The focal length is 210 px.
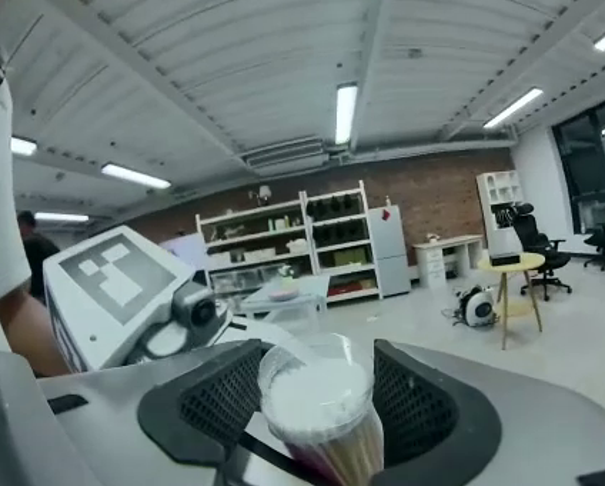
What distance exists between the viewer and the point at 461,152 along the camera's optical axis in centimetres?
361.6

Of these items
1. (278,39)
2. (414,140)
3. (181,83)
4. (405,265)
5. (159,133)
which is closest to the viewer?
(278,39)

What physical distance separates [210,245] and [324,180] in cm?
245.5

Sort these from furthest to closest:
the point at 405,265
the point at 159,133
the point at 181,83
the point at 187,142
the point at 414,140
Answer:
the point at 414,140 → the point at 405,265 → the point at 187,142 → the point at 159,133 → the point at 181,83

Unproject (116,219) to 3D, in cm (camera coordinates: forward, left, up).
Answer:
(471.0, 489.1, 59.7)

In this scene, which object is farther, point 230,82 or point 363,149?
point 363,149

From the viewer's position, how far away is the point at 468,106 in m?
2.50

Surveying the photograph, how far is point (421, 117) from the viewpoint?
9.803 feet

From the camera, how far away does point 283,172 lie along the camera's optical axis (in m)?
4.05

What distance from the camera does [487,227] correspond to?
357.1 cm

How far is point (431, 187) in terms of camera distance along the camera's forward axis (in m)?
3.76

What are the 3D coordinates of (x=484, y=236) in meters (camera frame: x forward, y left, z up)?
(3.631, -3.761, 0.124)

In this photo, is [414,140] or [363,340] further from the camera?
[414,140]

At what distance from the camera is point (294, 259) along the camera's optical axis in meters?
3.80

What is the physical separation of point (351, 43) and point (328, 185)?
2607 mm

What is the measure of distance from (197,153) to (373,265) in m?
3.42

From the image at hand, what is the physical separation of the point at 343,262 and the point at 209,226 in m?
2.73

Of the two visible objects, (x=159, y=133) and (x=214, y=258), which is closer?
(x=159, y=133)

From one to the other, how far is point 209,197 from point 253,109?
2546 mm

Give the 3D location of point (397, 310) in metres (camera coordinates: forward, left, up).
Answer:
(2.790, -1.321, -0.957)

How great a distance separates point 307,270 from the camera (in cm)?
376.9

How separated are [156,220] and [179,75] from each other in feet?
12.88

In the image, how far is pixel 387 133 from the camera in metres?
3.53
